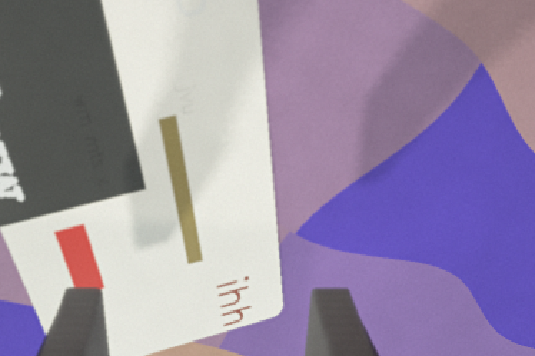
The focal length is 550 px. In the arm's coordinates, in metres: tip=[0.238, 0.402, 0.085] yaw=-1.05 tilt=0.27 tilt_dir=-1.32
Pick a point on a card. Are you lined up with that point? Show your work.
Card: at (120, 132)
Spot straight below the gripper: (175, 253)
Error right in the picture ≈ -0.010 m
Error up in the picture ≈ 0.030 m
Picture right, in the arm's axes = (cos(yaw), sin(yaw)) = (cos(-1.05), sin(-1.05)) = (0.498, -0.867)
Picture up, in the arm's axes = (-sin(yaw), cos(yaw)) = (0.867, 0.498)
Move = error right × picture right + error up × picture up = -0.010 × (0.498, -0.867) + 0.030 × (0.867, 0.498) = (0.021, 0.024) m
Target = tip + move = (0.238, 0.402) + (0.021, 0.024) = (0.259, 0.426) m
Length of the move = √(0.021² + 0.024²) = 0.032 m
Lined up (within 0.02 m)? 0.032 ≥ 0.02, so no
